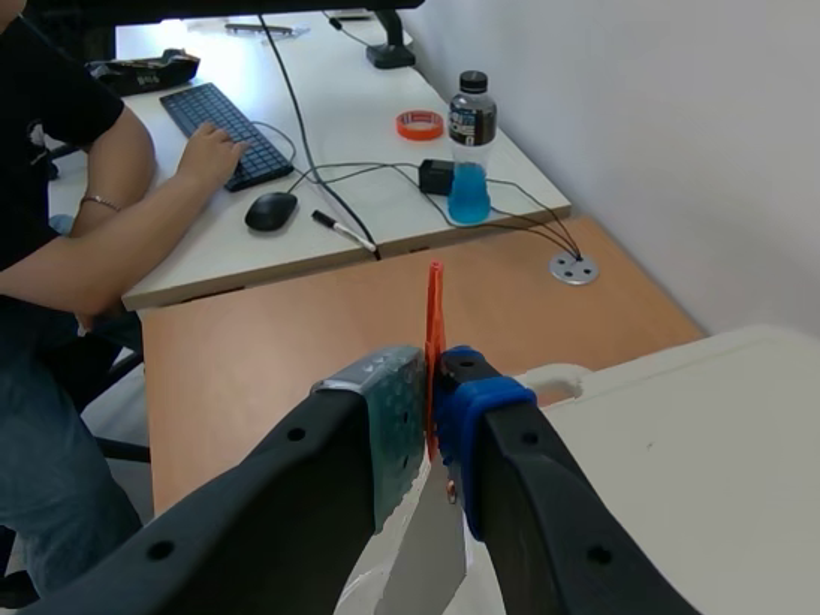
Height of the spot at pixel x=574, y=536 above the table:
0.264 metres
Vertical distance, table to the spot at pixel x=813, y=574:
0.000 metres
